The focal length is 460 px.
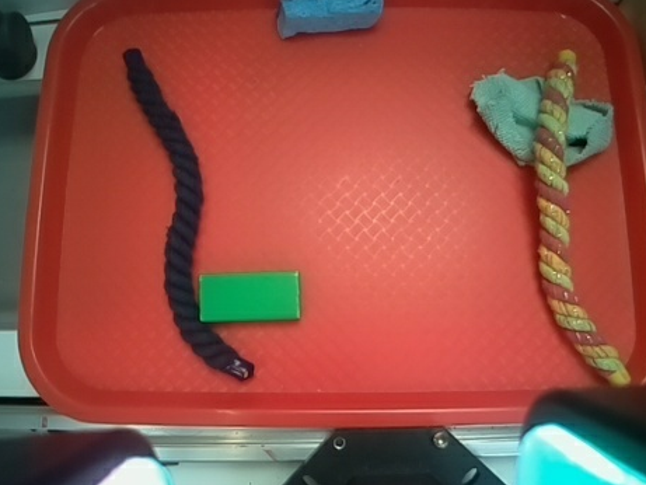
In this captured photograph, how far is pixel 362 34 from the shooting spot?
0.331m

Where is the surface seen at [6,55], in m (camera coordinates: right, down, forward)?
(-0.221, -0.131, 0.321)

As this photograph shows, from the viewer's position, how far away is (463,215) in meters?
0.303

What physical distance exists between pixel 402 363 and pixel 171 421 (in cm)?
14.7

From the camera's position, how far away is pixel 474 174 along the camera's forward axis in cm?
30.8

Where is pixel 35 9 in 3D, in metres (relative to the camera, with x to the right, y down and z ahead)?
(-0.220, -0.179, 0.352)

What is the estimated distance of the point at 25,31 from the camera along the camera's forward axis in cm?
33.4

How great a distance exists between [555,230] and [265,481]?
0.239 meters

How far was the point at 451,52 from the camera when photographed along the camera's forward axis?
1.069ft

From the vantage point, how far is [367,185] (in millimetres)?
310

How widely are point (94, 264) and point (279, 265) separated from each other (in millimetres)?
123

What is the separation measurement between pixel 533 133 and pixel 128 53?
279 millimetres

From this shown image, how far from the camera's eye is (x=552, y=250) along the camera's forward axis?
0.916 ft

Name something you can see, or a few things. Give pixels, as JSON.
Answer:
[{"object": "rope", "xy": [557, 219]}]

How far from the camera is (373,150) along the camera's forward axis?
31.4cm
